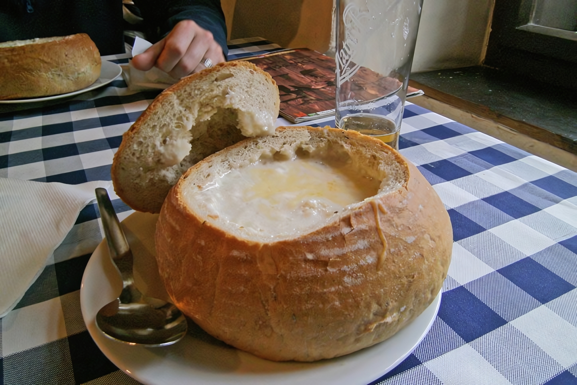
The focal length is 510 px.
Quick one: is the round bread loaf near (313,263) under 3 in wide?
no

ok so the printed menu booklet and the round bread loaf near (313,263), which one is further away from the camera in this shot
the printed menu booklet

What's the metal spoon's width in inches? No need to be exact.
around 2 in

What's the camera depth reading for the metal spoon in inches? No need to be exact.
around 13 in

